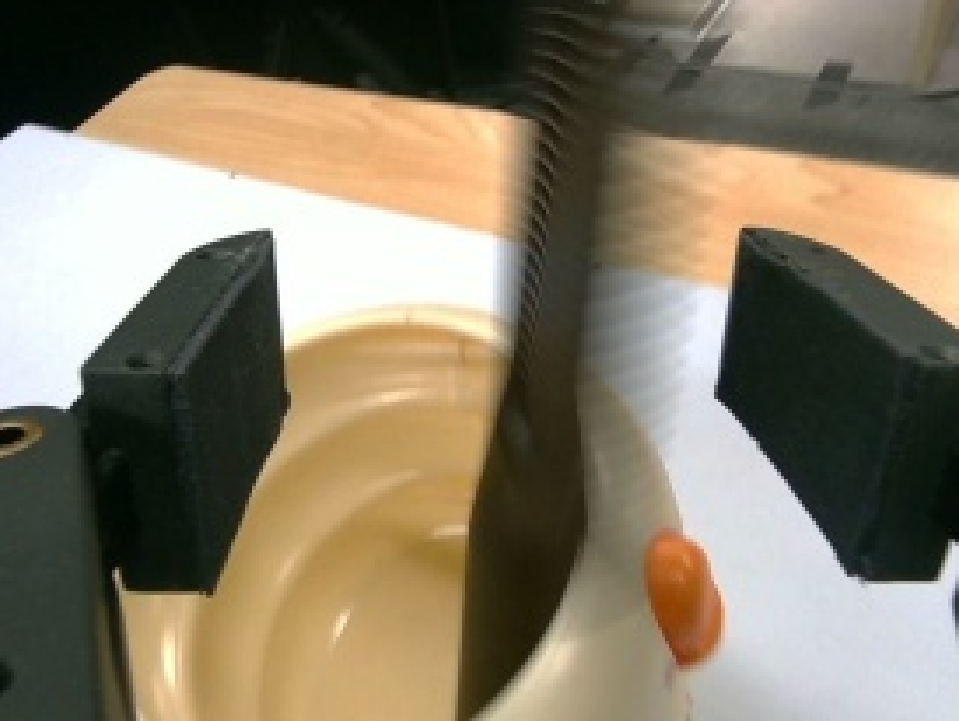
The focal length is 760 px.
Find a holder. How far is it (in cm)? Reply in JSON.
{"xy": [376, 579], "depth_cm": 20.0}
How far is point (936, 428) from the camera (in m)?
0.075
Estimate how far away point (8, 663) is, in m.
0.049
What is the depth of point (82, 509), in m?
0.062
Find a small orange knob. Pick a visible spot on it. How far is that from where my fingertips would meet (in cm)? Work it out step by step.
Where the fingertips would meet: at (509, 359), depth ≈ 11.2 cm
Small orange knob: at (680, 596), depth ≈ 10.8 cm
Ahead = object depth - fingertip depth = 10.8 - 11.2 = -0.4 cm
Right of the fingertips ≈ 2.4 cm
Down from the fingertips ≈ 3.4 cm
Total distance = sqrt(ahead^2 + right^2 + down^2) = sqrt((-0.4)^2 + 2.4^2 + 3.4^2) = 4.2 cm
